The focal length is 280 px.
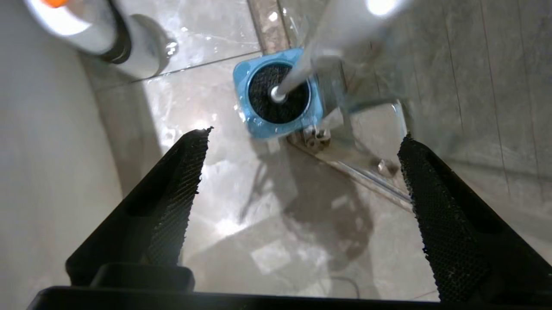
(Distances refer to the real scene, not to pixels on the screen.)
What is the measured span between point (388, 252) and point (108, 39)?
0.610 m

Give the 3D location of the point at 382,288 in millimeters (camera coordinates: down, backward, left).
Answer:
(283, -596, -227)

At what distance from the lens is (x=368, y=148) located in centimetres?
30.4

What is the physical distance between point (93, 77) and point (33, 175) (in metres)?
0.234

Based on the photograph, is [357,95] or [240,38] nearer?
[357,95]

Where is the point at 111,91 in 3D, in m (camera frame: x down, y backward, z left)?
(-0.113, -0.472, 0.282)

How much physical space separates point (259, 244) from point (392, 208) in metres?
0.285

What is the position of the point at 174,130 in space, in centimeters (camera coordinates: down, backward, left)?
(-4.8, -49.8, 18.4)

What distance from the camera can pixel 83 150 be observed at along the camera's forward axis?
404 mm

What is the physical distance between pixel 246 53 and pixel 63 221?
1.225 ft

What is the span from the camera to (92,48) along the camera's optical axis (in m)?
0.298

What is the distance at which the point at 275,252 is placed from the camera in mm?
558

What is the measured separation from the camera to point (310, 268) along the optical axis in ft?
1.879

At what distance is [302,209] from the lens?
1.831 ft

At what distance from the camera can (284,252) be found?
0.561 metres

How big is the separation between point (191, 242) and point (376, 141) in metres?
0.408

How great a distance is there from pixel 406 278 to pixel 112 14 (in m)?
0.693

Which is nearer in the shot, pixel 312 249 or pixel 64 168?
pixel 64 168

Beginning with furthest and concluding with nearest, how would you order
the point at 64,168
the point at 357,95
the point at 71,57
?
1. the point at 71,57
2. the point at 64,168
3. the point at 357,95

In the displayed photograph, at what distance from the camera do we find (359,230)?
578 mm

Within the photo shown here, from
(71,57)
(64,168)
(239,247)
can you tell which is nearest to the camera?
(64,168)

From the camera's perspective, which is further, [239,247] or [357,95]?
[239,247]

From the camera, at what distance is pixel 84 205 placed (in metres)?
0.377
